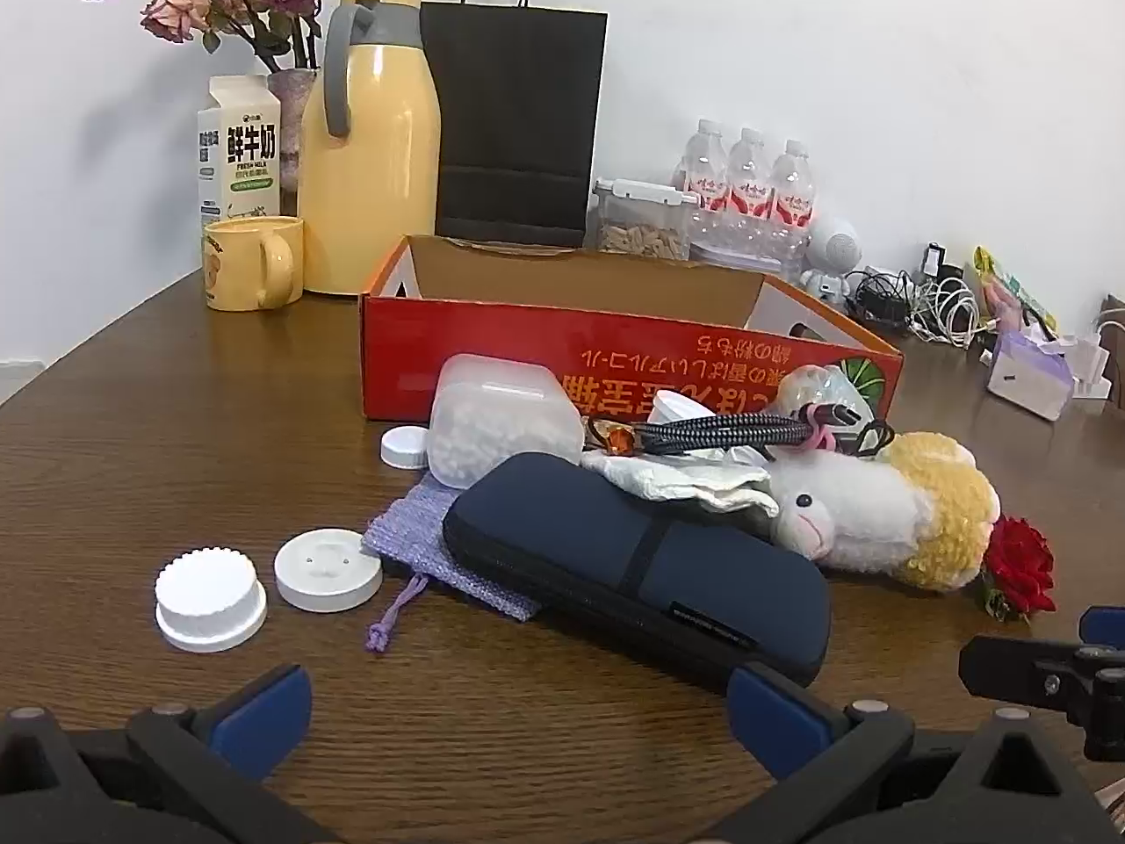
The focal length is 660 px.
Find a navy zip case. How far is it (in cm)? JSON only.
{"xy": [640, 571], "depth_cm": 21.2}
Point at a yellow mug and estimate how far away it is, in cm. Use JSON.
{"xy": [254, 263], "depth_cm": 51.2}
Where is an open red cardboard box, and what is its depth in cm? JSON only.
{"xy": [614, 351], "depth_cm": 34.8}
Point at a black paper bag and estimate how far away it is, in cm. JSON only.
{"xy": [517, 123], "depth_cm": 64.1}
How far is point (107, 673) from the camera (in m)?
0.185
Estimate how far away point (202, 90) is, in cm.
66.5
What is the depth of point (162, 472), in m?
0.296
